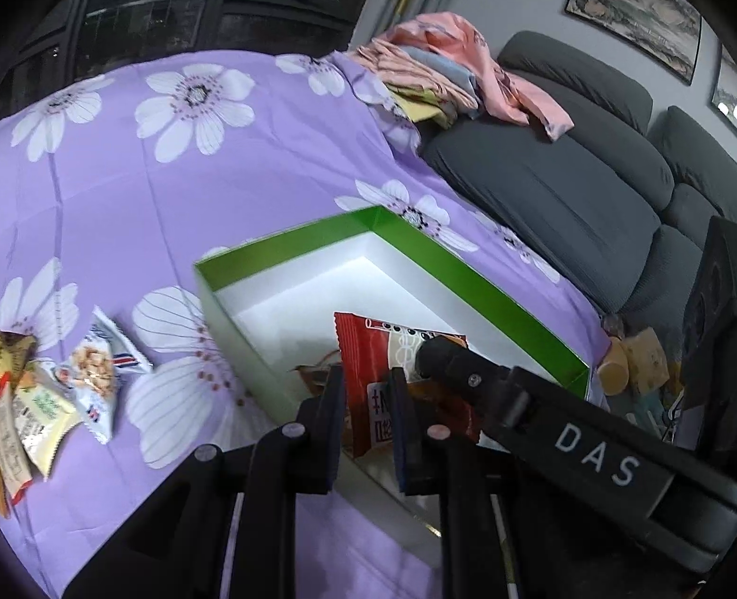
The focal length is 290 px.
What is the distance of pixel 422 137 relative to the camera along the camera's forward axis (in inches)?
29.32

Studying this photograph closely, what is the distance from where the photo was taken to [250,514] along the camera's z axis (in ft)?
0.15

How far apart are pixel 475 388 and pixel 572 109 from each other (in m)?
0.93

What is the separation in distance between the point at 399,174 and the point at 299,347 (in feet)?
1.42

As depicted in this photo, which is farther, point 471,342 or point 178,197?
point 178,197

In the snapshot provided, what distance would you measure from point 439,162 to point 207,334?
2.326ft

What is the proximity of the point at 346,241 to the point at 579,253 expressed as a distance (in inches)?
22.17

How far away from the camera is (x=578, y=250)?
1.743ft

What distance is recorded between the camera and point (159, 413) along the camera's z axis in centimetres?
15.5

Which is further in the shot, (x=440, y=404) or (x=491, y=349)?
(x=491, y=349)

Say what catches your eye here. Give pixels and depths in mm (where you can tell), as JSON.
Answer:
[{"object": "red snack packet", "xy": [371, 339], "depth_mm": 128}, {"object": "box", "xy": [466, 273], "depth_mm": 258}, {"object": "grey sofa", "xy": [560, 183], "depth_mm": 547}, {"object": "black speaker", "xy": [716, 301]}, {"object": "purple flowered sheet", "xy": [135, 183]}]

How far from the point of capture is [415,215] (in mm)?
463

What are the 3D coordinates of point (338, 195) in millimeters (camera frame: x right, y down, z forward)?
(-48, -164, 437)

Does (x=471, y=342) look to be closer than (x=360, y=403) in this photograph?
No

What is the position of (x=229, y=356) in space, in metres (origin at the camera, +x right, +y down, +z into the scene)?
(-0.101, 0.041, 0.189)

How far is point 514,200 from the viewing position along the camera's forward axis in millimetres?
603

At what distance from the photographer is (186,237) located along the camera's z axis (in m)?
0.28

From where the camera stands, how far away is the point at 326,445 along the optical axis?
0.247 ft
